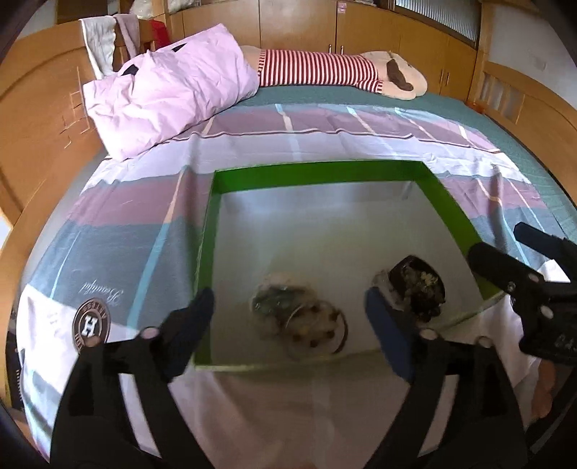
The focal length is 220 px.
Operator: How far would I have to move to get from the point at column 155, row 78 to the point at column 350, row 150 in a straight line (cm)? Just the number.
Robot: 50.3
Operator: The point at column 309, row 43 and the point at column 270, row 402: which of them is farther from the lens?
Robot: point at column 309, row 43
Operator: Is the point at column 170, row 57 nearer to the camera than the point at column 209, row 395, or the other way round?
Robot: point at column 209, row 395
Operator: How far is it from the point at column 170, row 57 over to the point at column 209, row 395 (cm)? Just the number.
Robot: 74.4
